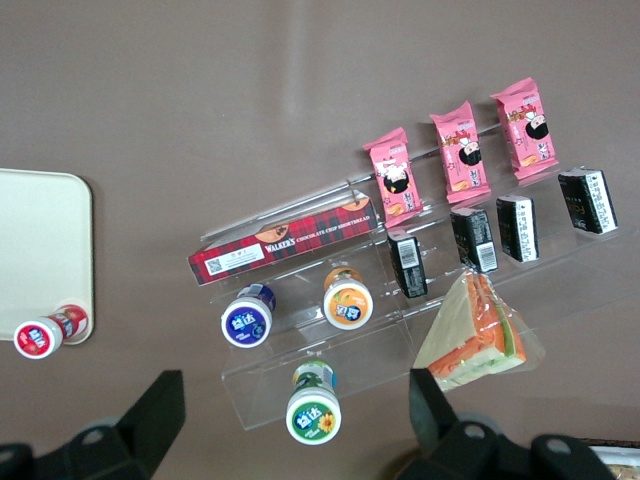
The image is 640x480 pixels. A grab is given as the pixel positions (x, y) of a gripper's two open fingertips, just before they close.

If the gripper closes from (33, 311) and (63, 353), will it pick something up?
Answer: Yes

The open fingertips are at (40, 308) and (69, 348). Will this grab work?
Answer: Yes

